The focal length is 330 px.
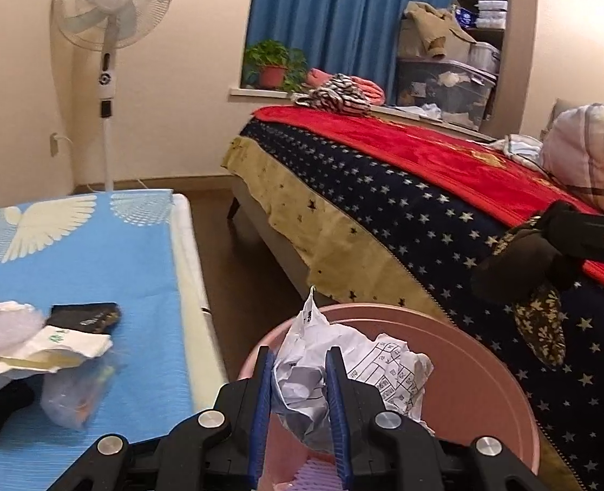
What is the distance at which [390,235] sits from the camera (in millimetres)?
405

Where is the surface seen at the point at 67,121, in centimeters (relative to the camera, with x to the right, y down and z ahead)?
(-98.6, -55.0, 108.7)

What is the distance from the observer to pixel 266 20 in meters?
1.829

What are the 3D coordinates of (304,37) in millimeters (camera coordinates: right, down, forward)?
(21, -1437, 1973)

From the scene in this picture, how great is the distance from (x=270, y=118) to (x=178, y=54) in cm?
76.2

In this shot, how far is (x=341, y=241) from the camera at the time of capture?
497 millimetres

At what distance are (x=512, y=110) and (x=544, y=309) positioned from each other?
9.068 feet

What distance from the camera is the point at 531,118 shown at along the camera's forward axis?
2.167 m

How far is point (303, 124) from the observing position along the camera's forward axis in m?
0.684

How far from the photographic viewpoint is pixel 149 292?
28.9 cm

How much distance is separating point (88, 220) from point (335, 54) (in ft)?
7.163

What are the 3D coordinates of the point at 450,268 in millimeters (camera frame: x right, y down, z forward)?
(153, 21, 321)

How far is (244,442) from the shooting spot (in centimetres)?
6.9

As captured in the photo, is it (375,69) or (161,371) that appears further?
(375,69)

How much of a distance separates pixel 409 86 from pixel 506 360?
2.441 m

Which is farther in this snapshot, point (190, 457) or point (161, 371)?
point (161, 371)

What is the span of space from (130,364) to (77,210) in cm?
33.4

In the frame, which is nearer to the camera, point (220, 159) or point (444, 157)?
point (444, 157)

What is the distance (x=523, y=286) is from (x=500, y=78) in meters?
2.639

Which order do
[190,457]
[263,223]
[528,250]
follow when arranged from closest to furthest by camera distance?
1. [190,457]
2. [528,250]
3. [263,223]

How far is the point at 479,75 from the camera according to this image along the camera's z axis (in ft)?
6.230

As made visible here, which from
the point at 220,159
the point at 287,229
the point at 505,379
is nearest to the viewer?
the point at 505,379

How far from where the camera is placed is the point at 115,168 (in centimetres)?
132.8
